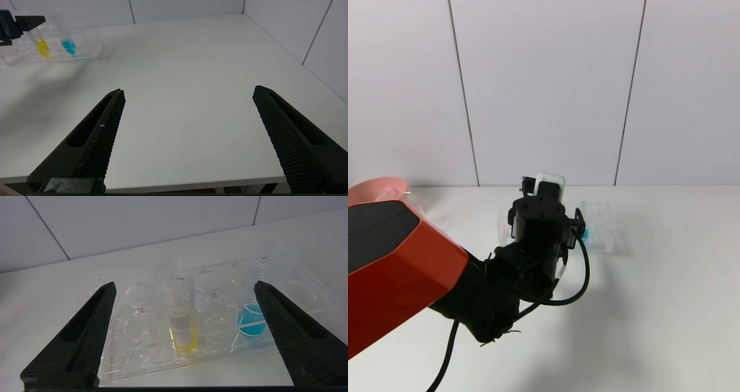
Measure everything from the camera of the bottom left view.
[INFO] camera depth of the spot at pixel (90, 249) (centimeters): 36.1
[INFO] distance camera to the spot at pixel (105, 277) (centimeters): 32.0
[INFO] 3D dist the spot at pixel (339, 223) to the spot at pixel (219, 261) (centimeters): 27.3
